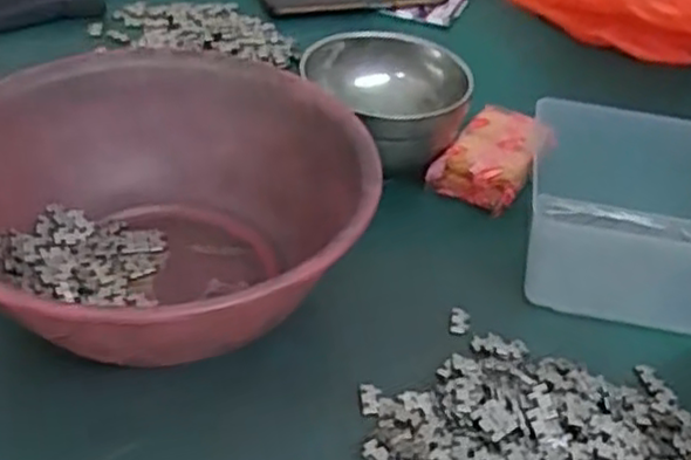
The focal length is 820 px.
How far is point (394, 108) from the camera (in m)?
0.50
